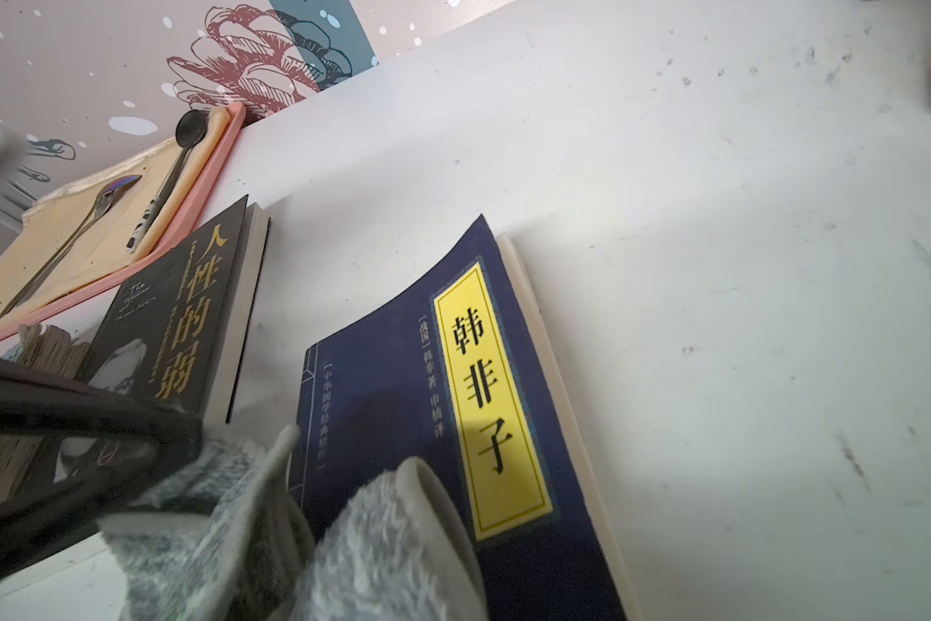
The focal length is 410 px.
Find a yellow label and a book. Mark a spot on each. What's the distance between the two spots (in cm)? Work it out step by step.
Yellow label: at (501, 461), depth ≈ 11.8 cm
Book: at (437, 380), depth ≈ 14.4 cm
Gap in the image plane ≈ 2.5 cm
Depth gap = 14.4 − 11.8 = 2.6 cm
Distance = √(gap in the image plane² + depth gap²) = √(2.5² + 2.6²) = 3.6 cm
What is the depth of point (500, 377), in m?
0.132
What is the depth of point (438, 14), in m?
0.394
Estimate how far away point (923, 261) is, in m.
0.118
